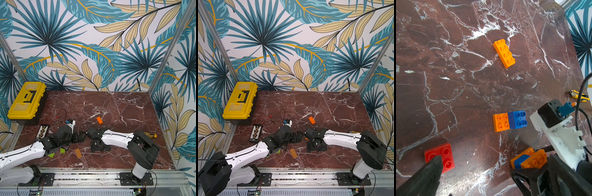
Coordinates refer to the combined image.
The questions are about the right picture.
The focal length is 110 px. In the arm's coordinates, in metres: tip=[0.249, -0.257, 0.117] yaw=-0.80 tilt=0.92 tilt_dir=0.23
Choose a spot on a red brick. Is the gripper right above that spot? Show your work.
Red brick: pixel (446, 157)
Where the gripper would land: (458, 147)
Error right in the picture ≈ -0.021 m
Error up in the picture ≈ -0.009 m
Picture right, in the arm's axes = (cos(yaw), sin(yaw)) = (cos(-0.80), sin(-0.80)) = (0.697, -0.717)
Picture up, in the arm's axes = (-sin(yaw), cos(yaw)) = (0.717, 0.697)
Move = error right * picture right + error up * picture up = -0.021 * (0.697, -0.717) + (-0.009) * (0.717, 0.697) = (-0.021, 0.009) m
Target = tip + move = (0.249, -0.257) + (-0.021, 0.009) = (0.228, -0.248) m
Distance to move = sqrt((-0.021)^2 + 0.009^2) = 0.023 m
Lined up (within 0.02 m)? 0.023 >= 0.02, so no
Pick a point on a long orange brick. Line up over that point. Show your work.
Long orange brick: pixel (504, 53)
Where the gripper would land: (458, 147)
Error right in the picture ≈ 0.088 m
Error up in the picture ≈ 0.193 m
Picture right, in the arm's axes = (cos(yaw), sin(yaw)) = (cos(-0.80), sin(-0.80)) = (0.697, -0.717)
Picture up, in the arm's axes = (-sin(yaw), cos(yaw)) = (0.717, 0.697)
Move = error right * picture right + error up * picture up = 0.088 * (0.697, -0.717) + 0.193 * (0.717, 0.697) = (0.200, 0.071) m
Target = tip + move = (0.249, -0.257) + (0.200, 0.071) = (0.449, -0.186) m
Distance to move = sqrt(0.200^2 + 0.071^2) = 0.212 m
Already lined up (within 0.02 m)? 0.212 >= 0.02, so no
